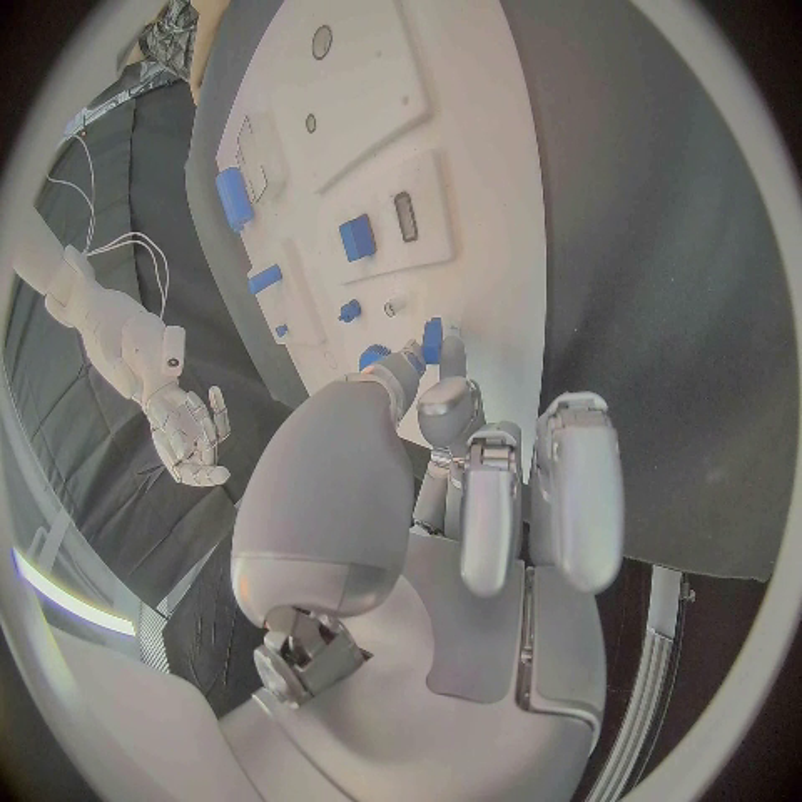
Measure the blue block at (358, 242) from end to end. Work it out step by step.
True span ≈ 2.1 cm
Edges: (352, 219), (362, 256)
Span in the image = √((362 − 352)² + (256 − 219)²) = 38 px
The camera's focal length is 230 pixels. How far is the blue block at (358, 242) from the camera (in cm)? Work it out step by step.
Depth = focal length × true span / span in the image = 230 × 2.1 / 38 = 12.7 cm
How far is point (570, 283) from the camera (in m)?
0.096
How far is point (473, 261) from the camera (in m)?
0.119
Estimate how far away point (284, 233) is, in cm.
20.2
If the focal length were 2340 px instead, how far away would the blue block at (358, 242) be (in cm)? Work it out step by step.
Depth = focal length × true span / span in the image = 2340 × 2.1 / 38 = 129.3 cm
